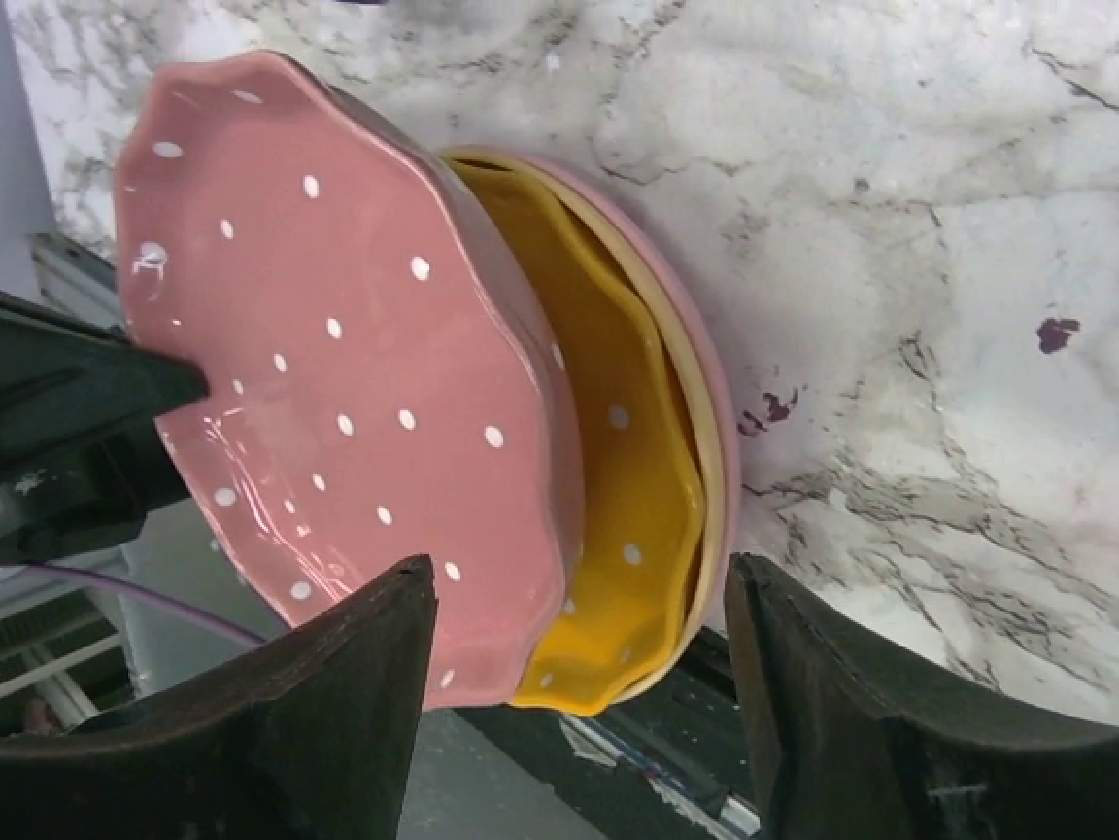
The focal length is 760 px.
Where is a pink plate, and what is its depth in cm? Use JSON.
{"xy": [385, 419], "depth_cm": 22.3}
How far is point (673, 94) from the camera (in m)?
0.221
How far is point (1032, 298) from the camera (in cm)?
18.1
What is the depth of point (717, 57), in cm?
20.9
